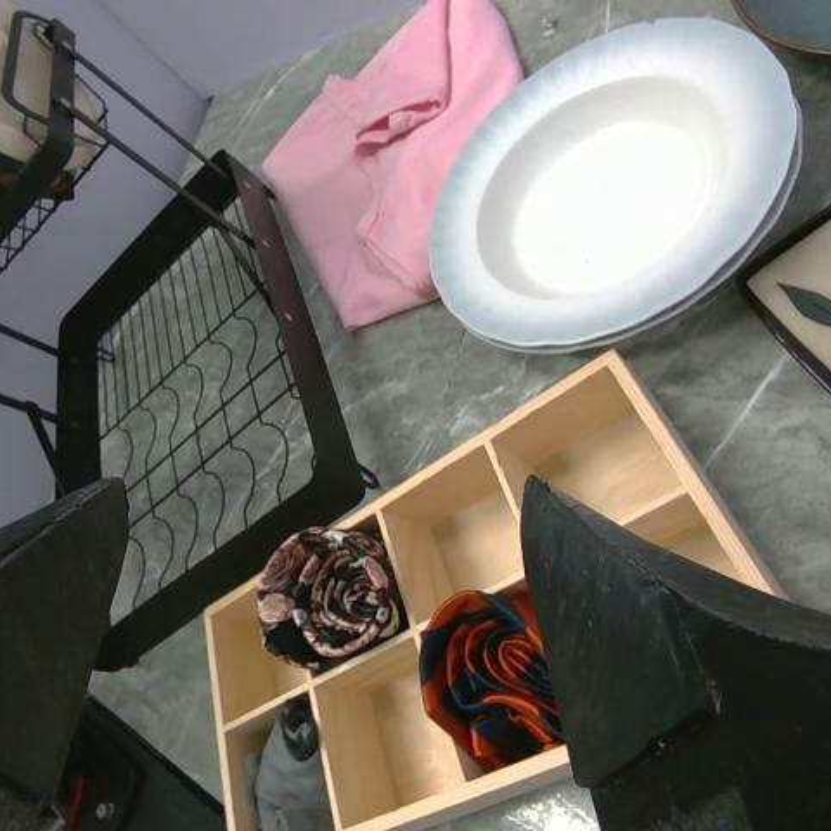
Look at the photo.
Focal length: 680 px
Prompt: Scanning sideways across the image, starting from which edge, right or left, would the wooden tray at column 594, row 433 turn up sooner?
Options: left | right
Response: right

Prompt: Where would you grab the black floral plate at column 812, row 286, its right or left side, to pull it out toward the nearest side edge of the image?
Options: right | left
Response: right

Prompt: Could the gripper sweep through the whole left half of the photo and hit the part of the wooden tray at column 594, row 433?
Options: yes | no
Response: no

